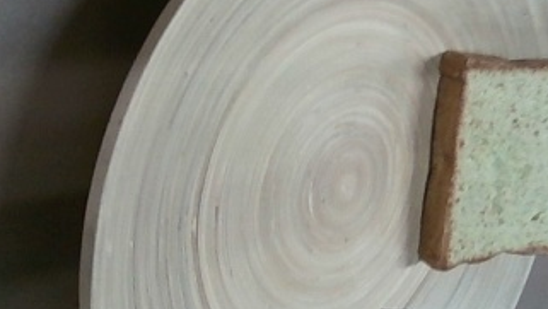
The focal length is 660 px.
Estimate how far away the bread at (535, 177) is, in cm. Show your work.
Physical size ≈ 10.9 cm
Endpoints: (528, 253), (547, 60)
Apparent size = √((547 - 528)² + (253 - 60)²) = 194 px
Depth = focal length · physical size / apparent size = 660 · 10.9 / 194 = 37.1 cm
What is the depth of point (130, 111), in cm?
21.2
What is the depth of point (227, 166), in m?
0.27
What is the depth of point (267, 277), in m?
0.30
